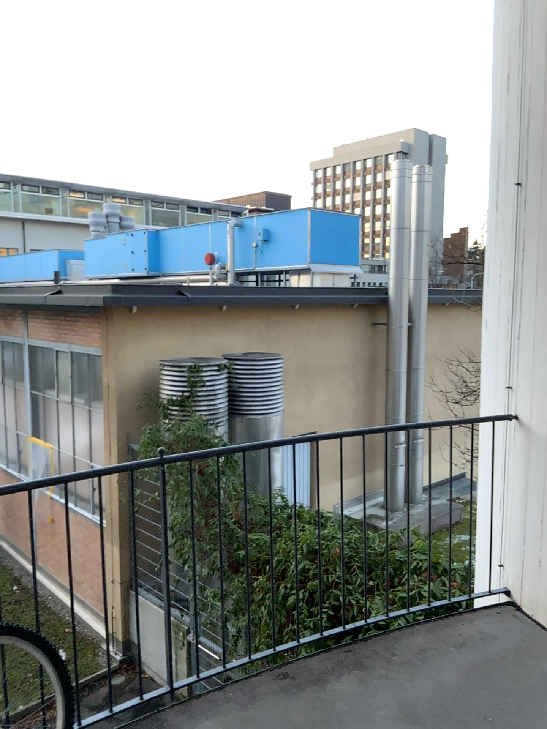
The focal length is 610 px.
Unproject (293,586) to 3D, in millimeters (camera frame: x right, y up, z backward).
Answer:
(98, -1071, -2834)

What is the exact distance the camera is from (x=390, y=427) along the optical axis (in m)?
2.96

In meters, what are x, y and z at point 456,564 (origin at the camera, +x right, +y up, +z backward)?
(0.96, -1.09, -3.19)

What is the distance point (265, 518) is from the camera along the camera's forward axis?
272 centimetres

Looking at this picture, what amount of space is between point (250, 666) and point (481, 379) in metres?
1.99

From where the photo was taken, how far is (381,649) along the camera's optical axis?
111 inches

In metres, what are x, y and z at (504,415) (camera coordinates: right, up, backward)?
(1.25, -0.32, -3.29)

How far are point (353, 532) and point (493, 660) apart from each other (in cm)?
82

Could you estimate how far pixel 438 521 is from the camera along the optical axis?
3164mm

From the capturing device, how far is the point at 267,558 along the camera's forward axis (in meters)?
2.76

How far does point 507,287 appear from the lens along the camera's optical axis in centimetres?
331

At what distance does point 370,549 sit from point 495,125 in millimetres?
2354

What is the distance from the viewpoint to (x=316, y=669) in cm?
270

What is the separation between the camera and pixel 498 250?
3.39m

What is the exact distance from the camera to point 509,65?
3.20 metres
